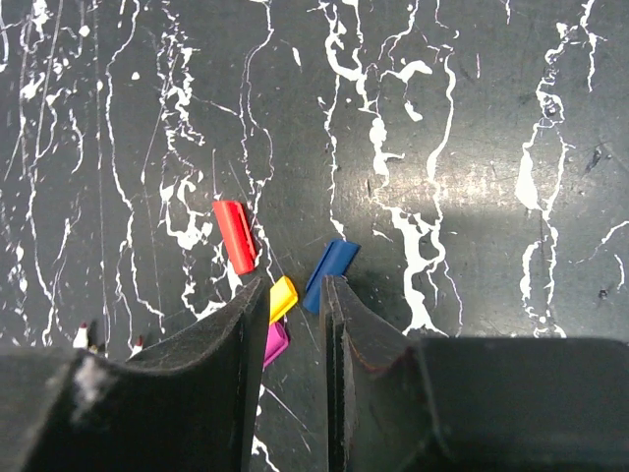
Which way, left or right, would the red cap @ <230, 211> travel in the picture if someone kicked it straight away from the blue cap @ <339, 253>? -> left
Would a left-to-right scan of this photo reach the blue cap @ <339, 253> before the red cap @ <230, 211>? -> no
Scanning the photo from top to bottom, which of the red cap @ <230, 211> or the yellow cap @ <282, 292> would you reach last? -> the yellow cap
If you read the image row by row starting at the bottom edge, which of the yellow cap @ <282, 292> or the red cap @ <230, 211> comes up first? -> the yellow cap
